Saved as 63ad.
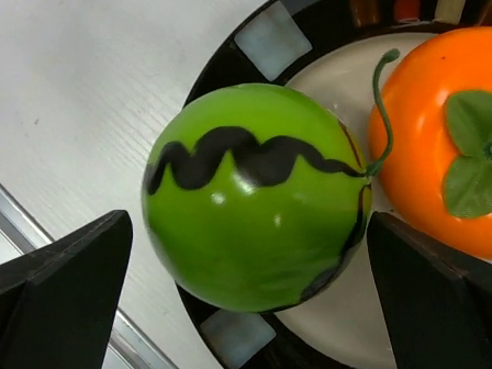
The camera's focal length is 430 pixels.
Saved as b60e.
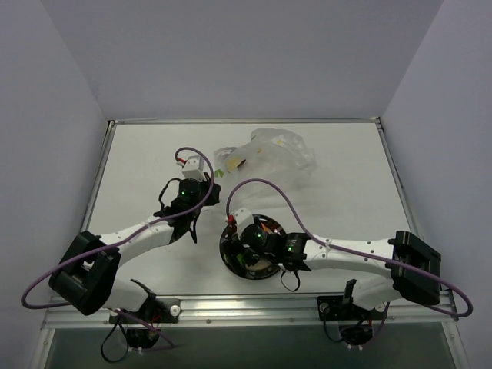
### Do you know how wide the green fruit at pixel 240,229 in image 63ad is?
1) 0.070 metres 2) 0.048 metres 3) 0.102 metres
1

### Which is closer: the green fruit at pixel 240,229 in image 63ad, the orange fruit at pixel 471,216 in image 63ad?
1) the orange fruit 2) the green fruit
2

